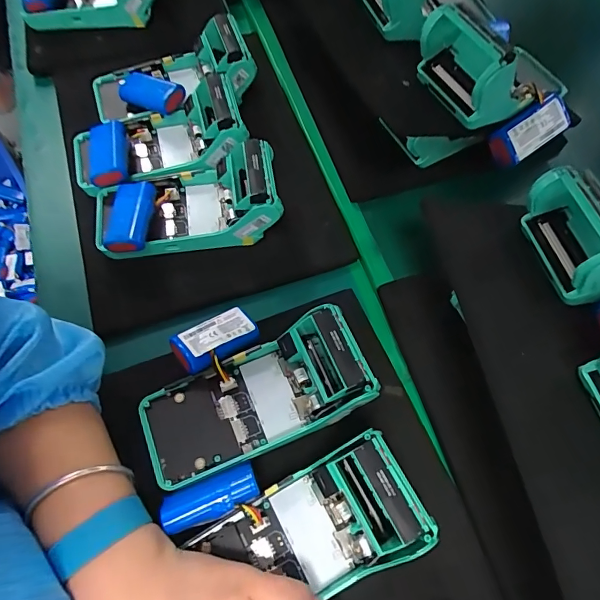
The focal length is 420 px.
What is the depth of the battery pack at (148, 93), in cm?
43.9
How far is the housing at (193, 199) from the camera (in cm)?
38.9
